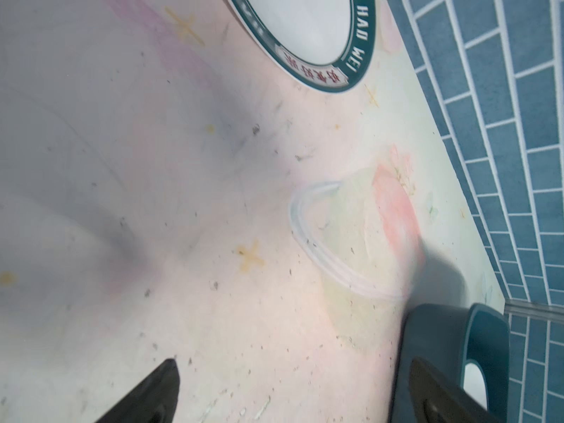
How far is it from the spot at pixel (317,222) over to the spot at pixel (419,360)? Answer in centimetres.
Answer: 13.4 cm
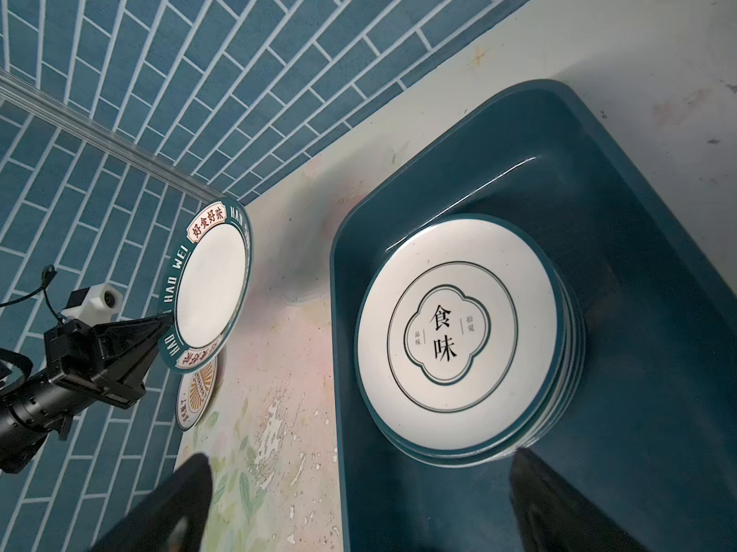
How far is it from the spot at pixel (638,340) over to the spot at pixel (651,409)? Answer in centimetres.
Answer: 4.1 cm
